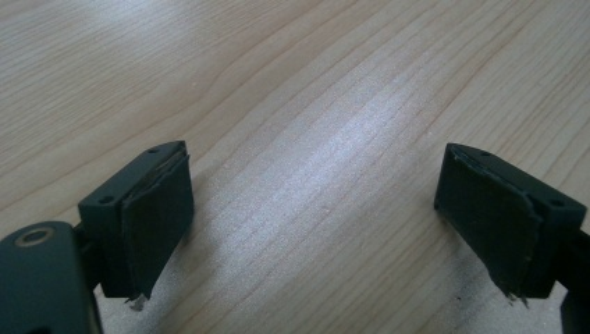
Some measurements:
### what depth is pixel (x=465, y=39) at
5.4 inches

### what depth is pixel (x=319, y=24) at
5.4 inches

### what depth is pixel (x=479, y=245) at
3.1 inches

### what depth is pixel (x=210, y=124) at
4.5 inches

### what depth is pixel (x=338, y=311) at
3.6 inches

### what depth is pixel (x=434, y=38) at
5.4 inches

